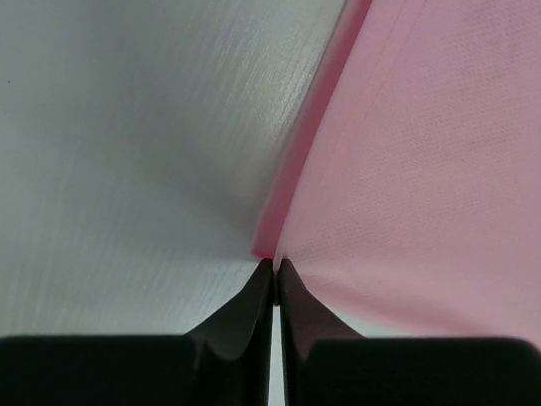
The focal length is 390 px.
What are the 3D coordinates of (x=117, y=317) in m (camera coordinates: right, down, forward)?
(-0.061, 0.046, 0.155)

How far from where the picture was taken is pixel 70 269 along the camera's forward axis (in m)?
0.144

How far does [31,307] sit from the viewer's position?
14.9 cm

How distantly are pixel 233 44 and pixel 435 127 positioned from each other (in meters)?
0.073

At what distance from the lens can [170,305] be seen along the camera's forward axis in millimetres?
156

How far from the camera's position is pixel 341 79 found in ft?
0.410

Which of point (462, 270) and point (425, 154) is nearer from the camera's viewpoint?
point (425, 154)

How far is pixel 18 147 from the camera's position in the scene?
12.4cm

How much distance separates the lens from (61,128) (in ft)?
0.403

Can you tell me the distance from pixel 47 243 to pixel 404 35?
13.8 centimetres

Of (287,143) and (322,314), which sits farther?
(287,143)

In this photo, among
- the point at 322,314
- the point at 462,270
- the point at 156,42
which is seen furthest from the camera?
the point at 462,270

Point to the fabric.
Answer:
(276, 266)

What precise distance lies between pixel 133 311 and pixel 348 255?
0.288 ft

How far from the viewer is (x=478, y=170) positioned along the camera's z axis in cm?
14.3

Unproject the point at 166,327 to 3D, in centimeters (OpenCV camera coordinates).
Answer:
(-4.3, 5.1, 16.0)

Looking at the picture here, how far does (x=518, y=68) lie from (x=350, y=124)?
0.193ft

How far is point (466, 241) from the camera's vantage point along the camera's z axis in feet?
0.508
